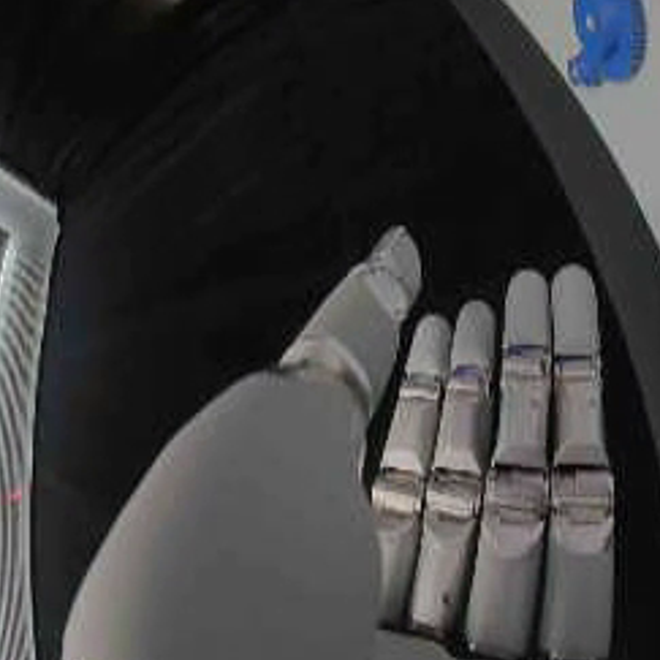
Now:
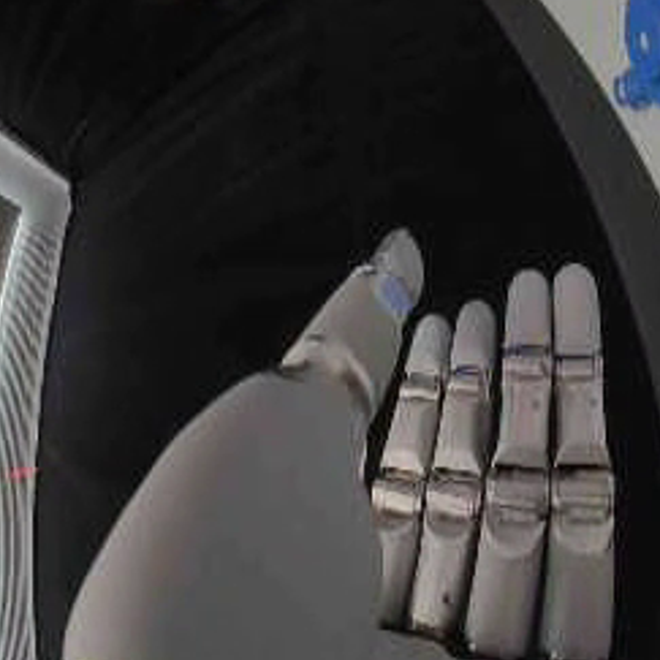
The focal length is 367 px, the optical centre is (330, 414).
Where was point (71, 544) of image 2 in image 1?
[69, 557]
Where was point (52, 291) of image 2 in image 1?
[43, 315]
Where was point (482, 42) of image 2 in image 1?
[454, 46]
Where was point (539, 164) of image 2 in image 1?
[513, 159]
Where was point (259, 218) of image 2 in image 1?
[244, 230]
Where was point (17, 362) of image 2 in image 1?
[9, 386]
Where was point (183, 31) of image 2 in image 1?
[164, 52]
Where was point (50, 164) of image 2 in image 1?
[36, 188]
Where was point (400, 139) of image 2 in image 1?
[379, 145]
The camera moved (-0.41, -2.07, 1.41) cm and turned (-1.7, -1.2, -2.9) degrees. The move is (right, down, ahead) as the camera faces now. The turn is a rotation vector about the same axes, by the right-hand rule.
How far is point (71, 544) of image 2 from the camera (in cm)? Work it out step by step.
Match in image 1: (69, 557)
Lens distortion: too large to triangulate
Estimated depth ≈ 102.3 cm
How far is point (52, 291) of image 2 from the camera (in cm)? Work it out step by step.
Match in image 1: (43, 315)
Lens distortion: too large to triangulate
Estimated depth ≈ 129.7 cm
